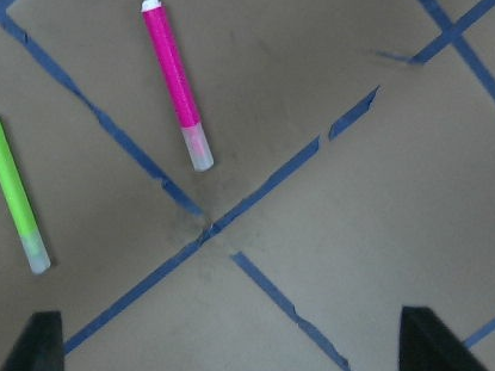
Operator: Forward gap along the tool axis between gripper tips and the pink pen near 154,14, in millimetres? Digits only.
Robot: 241
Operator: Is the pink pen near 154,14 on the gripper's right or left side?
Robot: left
